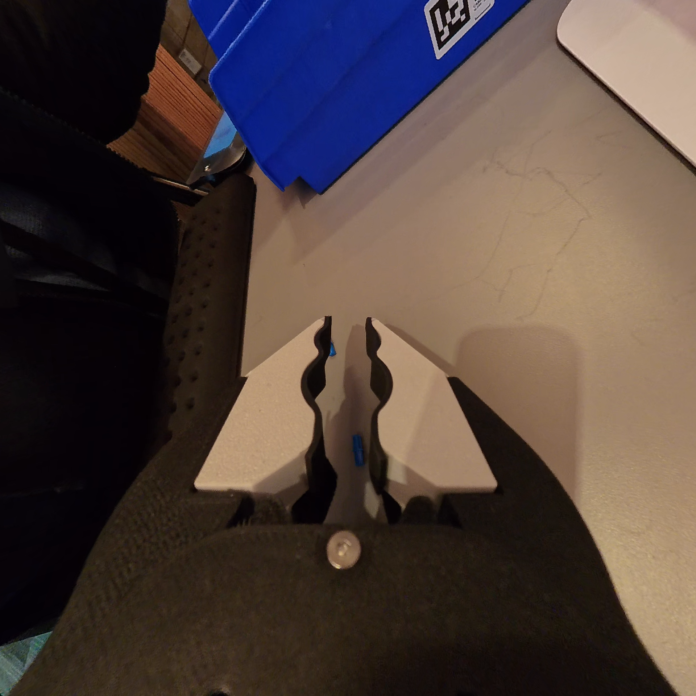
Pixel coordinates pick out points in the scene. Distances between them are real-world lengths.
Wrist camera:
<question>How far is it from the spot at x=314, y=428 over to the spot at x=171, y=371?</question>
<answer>Just about 0.22m.</answer>
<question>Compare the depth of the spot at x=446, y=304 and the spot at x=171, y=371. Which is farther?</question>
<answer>That's the spot at x=171, y=371.</answer>
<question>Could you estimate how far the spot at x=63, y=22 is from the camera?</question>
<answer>It's about 0.26m away.</answer>
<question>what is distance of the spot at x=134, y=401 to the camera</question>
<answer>Roughly 0.25m.</answer>
